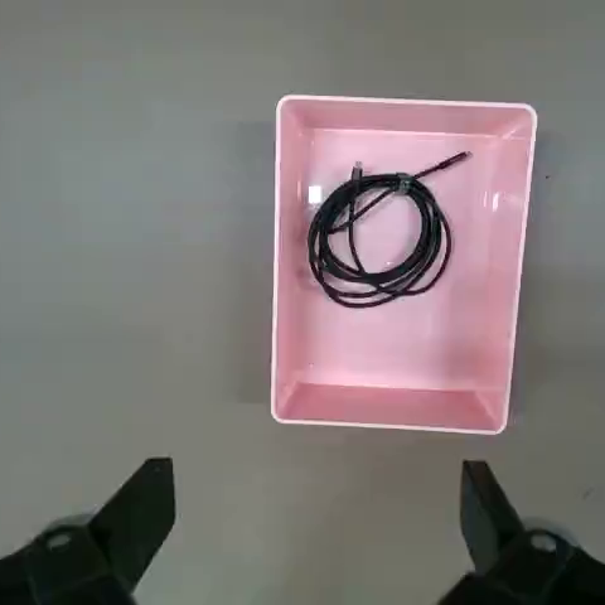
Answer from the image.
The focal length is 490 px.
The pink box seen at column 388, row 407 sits 0.547 m from the camera.
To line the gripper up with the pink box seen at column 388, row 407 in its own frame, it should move 0.049 m right and 0.108 m down.
